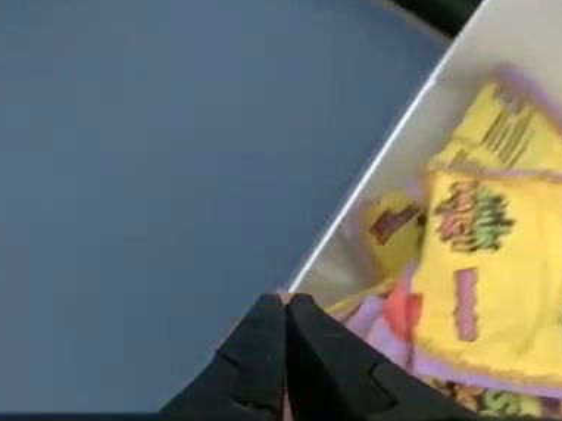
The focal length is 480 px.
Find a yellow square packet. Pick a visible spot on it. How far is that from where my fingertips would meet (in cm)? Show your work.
Where the fingertips would meet: pixel (290, 312), depth ≈ 10.9 cm
Yellow square packet: pixel (517, 333), depth ≈ 14.9 cm
Forward = object depth - fingertip depth = 14.9 - 10.9 = 4.0 cm
Right of the fingertips ≈ 7.6 cm
Down from the fingertips ≈ 1.4 cm
Straight-line distance = √(forward² + right² + down²) = √(4.0² + 7.6² + 1.4²) = 8.7 cm
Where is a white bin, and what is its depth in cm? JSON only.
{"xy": [559, 5], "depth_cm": 14.1}
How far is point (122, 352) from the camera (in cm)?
20.5
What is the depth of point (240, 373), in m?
0.067
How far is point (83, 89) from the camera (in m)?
0.211
